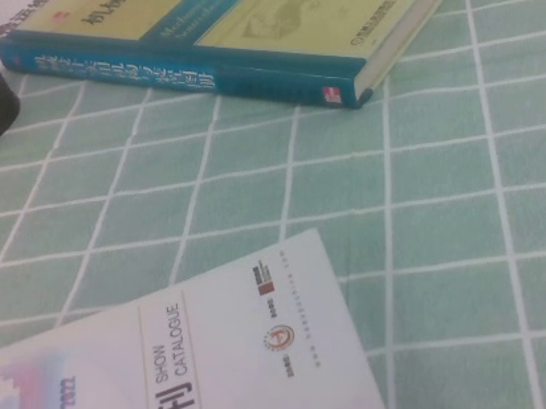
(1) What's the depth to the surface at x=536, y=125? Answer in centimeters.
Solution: around 34.7 cm
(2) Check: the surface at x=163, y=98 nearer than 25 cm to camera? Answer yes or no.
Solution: no
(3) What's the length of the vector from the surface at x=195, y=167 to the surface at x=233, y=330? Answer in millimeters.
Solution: around 129 mm
